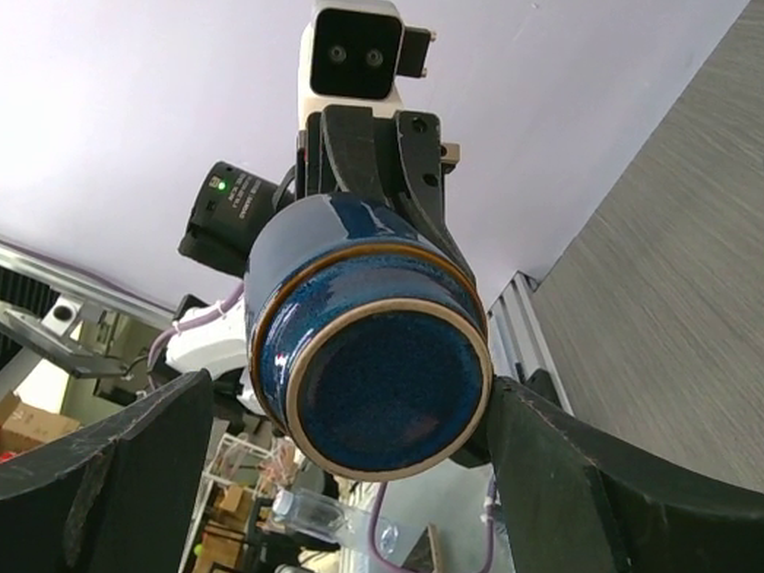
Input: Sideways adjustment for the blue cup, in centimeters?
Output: 0.6 centimetres right
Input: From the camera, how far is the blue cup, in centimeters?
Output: 13.0 centimetres
